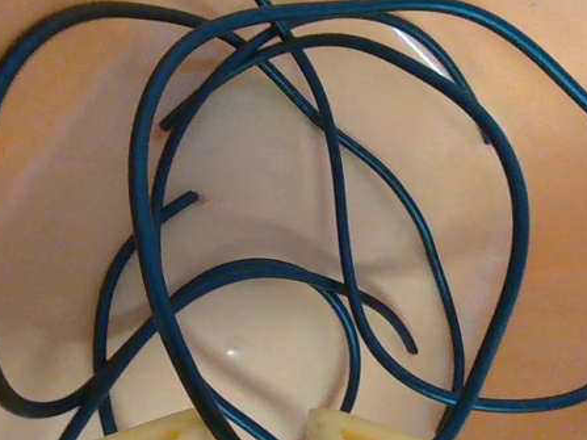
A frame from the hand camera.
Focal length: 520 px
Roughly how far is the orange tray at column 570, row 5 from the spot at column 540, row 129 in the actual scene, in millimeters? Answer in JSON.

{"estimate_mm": 42}

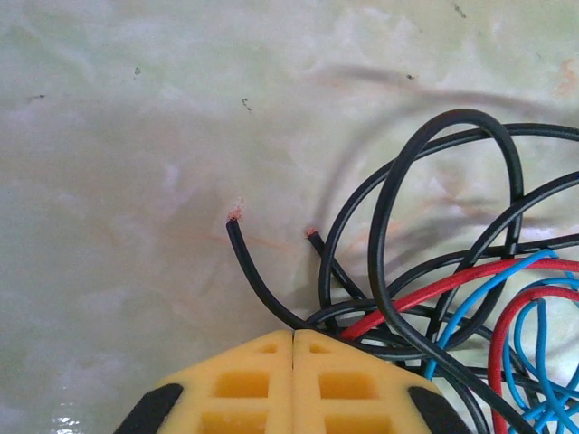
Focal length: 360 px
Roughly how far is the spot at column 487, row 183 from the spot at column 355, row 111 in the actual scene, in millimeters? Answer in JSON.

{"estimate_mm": 53}

